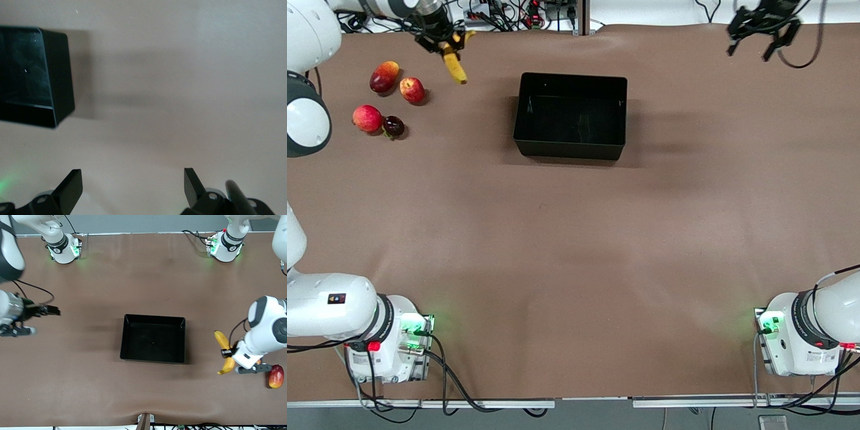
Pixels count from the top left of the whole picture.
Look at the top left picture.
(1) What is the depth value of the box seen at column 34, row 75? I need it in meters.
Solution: 0.488
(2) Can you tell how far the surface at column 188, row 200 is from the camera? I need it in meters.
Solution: 0.135
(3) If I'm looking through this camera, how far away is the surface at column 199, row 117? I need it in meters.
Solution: 0.455
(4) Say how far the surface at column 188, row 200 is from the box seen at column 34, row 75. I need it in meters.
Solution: 0.522
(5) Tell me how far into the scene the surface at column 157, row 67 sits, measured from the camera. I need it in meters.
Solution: 0.434
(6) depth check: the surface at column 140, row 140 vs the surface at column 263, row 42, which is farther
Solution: surface at column 140, row 140
